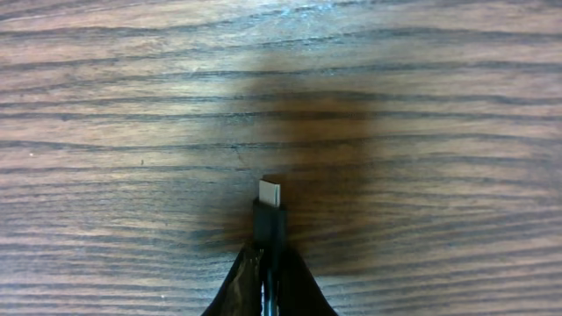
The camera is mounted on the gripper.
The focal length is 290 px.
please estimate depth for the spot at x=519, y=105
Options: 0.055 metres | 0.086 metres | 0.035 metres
0.086 metres
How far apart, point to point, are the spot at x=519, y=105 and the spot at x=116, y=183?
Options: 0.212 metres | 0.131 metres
0.131 metres
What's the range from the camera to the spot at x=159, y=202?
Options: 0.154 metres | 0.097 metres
0.097 metres
